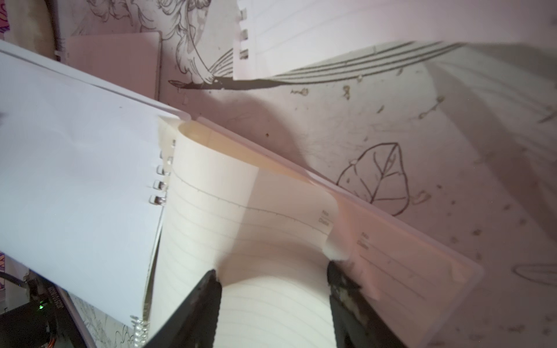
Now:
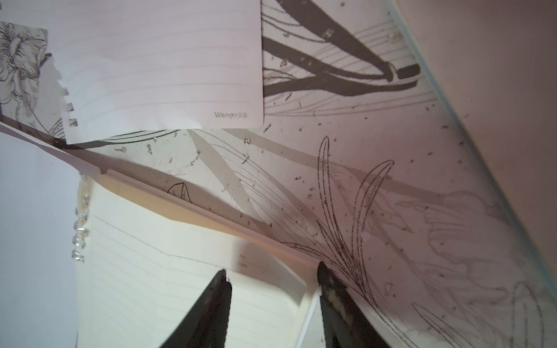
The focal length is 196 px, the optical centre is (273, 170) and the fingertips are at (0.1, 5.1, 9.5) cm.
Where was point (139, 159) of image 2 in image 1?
[326, 106]
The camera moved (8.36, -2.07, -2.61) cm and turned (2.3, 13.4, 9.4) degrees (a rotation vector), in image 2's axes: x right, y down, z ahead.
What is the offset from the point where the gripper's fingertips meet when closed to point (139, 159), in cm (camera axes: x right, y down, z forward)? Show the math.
Match in image 1: (326, 106)
Lens distortion: small
With the camera's turn undone = (326, 106) rotated by (-2.3, -13.4, -9.4) degrees = (269, 112)
Disparity in x = 269 - 139 = 130 px
Pixels from centre = 269 - 273 = -4 px
Depth = (focal length * move right - pixels from centre * move ahead) / disparity = (196 * 8.36 - (-4) * (-2.61)) / 130 = (1638.56 - 10.44) / 130 = 1628.12 / 130 = 12.5 cm
Right of the camera = (x - centre x) * depth / focal length = (139 - 273) * 12.5 / 196 = -8.5 cm
Down from the camera = (y - centre y) * depth / focal length = (159 - 170) * 12.5 / 196 = -0.7 cm
Offset = (right, down, depth) - fingertips = (-8.5, -0.7, 12.5) - (0.1, 5.1, 9.5) = (-8.6, -5.8, 3.0) cm
Would the fingertips close on that exact spot? no
